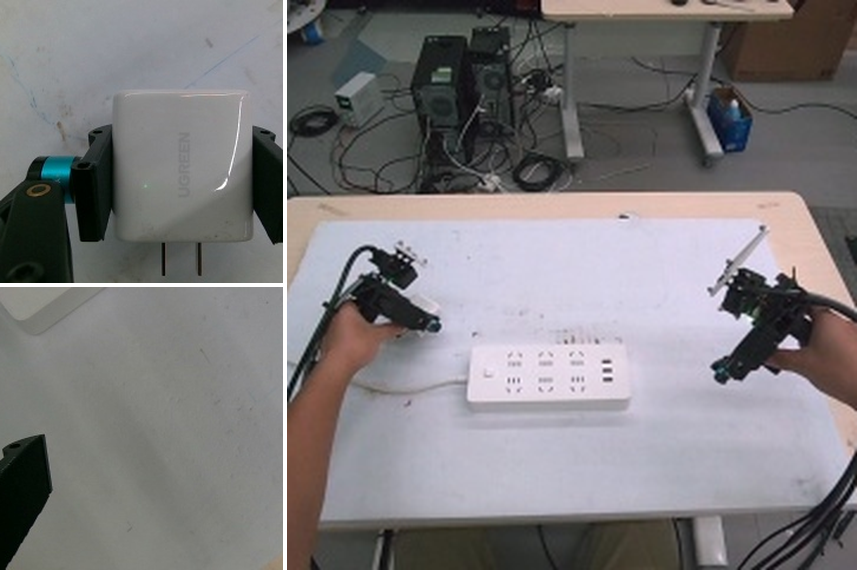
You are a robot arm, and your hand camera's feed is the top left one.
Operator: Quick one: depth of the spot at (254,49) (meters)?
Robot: The spot at (254,49) sits about 0.129 meters away.
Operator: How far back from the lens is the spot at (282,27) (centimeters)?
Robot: About 12.9 centimeters.
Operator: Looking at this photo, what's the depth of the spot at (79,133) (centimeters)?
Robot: Looks like 12.9 centimeters.
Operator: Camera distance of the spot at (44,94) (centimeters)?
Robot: I'd estimate 13.2 centimeters.
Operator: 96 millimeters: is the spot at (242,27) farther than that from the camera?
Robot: Yes.
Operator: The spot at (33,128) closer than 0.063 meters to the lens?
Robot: No.
